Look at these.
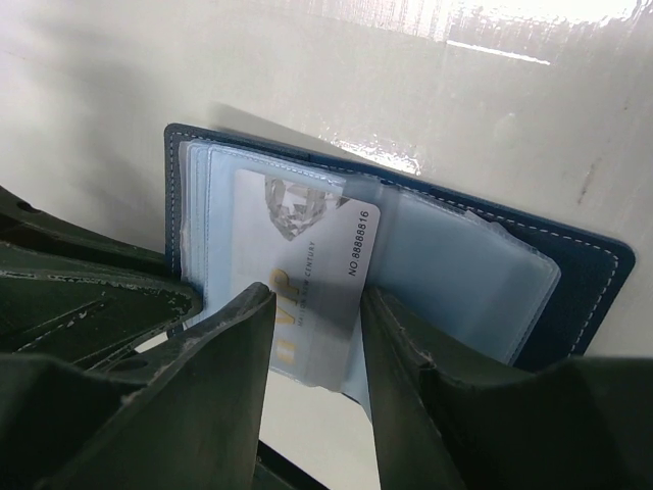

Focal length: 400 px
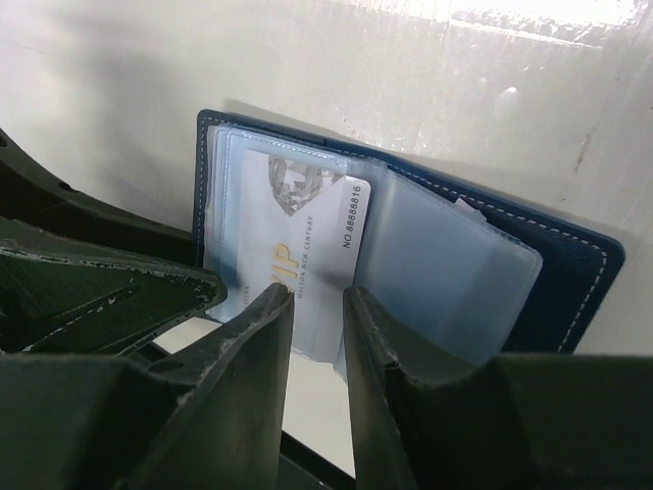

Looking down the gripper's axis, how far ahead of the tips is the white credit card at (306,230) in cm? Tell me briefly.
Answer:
Approximately 2.4 cm.
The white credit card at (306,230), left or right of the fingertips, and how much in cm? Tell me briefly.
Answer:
About 0.4 cm left, I think.
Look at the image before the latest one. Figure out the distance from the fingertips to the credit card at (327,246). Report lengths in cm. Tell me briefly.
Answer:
2.0 cm from the fingertips.
